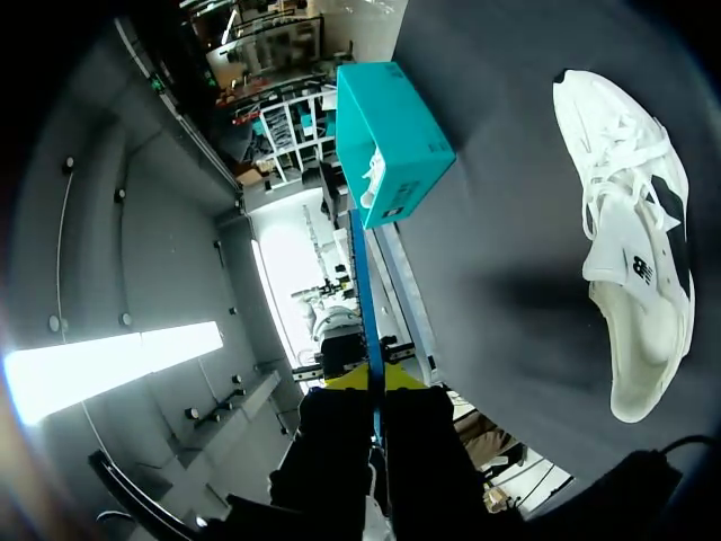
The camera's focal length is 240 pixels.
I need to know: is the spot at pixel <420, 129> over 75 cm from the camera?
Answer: no
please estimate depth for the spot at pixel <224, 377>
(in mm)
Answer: The depth is 3014 mm.
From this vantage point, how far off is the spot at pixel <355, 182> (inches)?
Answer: Roughly 27.8 in.
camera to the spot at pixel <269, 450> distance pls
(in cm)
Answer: Close to 305.0 cm.
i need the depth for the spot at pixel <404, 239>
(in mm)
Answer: The camera is 806 mm from the spot at pixel <404, 239>.
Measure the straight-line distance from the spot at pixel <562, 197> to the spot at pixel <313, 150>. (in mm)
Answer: Around 4728 mm.
